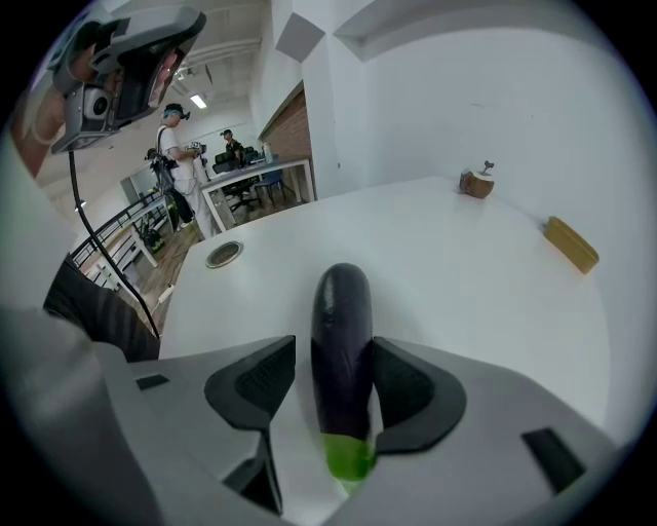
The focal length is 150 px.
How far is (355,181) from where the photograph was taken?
901mm

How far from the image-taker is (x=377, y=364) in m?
0.09

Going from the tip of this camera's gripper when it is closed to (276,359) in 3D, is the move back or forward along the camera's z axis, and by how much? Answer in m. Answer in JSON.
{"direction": "back", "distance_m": 0.025}

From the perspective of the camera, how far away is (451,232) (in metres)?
0.22

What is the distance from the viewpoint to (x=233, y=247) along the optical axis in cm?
23.8

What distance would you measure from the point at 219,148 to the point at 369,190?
5000 mm

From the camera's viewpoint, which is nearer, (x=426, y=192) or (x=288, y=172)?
(x=426, y=192)

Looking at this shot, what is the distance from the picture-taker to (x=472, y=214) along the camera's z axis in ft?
0.88

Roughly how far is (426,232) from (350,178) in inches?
31.69

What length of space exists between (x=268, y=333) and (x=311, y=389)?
0.06 metres

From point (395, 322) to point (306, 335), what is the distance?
0.08 meters

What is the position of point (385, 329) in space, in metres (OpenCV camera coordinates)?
(0.046, 0.059, 0.123)

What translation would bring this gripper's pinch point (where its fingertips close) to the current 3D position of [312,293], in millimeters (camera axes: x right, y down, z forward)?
(-14, -19, 53)

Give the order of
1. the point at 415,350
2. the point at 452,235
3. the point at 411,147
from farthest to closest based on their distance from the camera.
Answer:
the point at 411,147 > the point at 452,235 > the point at 415,350

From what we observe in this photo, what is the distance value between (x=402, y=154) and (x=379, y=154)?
0.17 m

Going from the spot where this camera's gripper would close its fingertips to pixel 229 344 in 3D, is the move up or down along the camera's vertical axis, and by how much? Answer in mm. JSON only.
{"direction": "down", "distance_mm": 26}

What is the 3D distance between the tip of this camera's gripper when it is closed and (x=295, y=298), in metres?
0.06

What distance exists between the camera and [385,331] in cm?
12.2

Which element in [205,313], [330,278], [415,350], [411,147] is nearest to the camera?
[415,350]

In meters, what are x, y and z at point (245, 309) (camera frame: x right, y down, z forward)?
(-0.092, 0.052, 0.149)

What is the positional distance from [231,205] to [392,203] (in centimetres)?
337.8

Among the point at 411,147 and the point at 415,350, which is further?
the point at 411,147

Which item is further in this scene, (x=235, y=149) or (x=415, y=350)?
(x=235, y=149)

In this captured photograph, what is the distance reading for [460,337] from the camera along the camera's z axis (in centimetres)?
10.6

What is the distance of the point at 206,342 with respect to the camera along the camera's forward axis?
12.0 centimetres

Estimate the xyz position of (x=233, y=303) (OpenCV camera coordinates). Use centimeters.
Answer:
(-11.2, 4.8, 15.5)

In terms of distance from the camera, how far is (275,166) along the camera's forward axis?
4.882 ft
